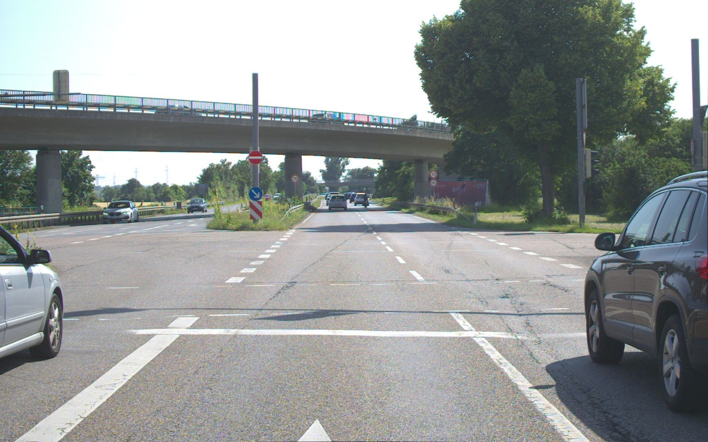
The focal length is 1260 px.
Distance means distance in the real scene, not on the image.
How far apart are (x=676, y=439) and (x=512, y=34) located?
2106 inches

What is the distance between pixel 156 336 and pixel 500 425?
5.79m

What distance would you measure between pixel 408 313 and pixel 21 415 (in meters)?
7.91

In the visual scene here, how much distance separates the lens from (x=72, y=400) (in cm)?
906

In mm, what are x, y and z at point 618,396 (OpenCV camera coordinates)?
(2041, 1370, 9660)

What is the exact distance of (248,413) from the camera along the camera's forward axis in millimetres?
8684

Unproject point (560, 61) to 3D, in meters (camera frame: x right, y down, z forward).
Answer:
(10.04, -7.42, 60.83)

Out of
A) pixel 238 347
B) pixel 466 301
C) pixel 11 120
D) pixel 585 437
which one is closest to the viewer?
pixel 585 437

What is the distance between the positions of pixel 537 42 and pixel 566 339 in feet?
165

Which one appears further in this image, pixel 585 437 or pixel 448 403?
pixel 448 403

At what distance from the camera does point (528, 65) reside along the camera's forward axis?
61025mm

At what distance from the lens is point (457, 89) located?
2450 inches

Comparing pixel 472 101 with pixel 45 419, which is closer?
pixel 45 419

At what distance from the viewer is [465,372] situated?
1079cm

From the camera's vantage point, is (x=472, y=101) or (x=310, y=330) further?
(x=472, y=101)

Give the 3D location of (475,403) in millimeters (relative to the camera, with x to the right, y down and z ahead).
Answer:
(893, 1347, 9136)

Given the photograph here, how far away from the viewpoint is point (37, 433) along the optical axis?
7874 mm

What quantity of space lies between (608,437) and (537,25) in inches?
2133

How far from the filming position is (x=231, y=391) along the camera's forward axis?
31.6 feet

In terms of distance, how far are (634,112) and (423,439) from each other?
173 ft

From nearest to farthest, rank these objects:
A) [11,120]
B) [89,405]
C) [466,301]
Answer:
[89,405]
[466,301]
[11,120]

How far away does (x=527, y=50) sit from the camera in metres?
60.6

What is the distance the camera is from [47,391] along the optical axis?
9.54 metres
